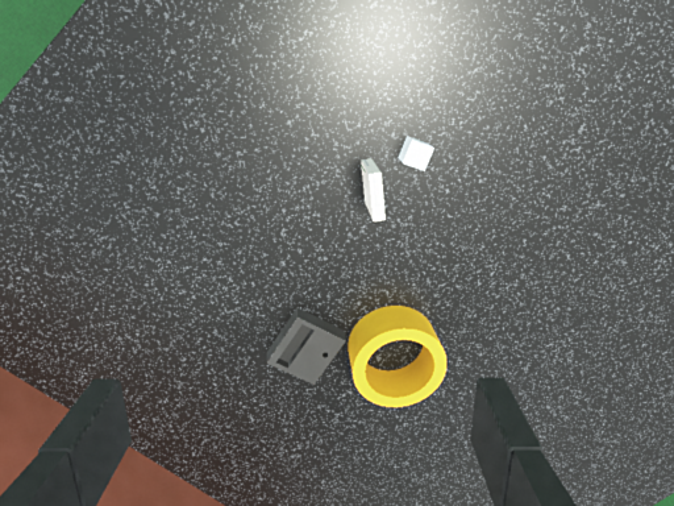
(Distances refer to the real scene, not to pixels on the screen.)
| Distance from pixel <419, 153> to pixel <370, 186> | 0.064 m |
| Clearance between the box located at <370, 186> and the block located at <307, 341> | 0.138 m |
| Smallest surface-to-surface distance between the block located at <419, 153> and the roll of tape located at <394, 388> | 0.160 m |
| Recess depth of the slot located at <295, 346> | 0.011 m |
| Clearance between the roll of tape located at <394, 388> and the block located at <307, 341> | 0.008 m |
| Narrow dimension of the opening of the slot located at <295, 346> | 0.016 m |
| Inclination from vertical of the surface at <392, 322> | 0° |
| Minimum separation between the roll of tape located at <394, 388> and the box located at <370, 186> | 0.124 m |
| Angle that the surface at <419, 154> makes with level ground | 0° |
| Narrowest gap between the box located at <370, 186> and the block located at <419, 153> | 0.026 m |
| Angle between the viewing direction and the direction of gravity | 24° |
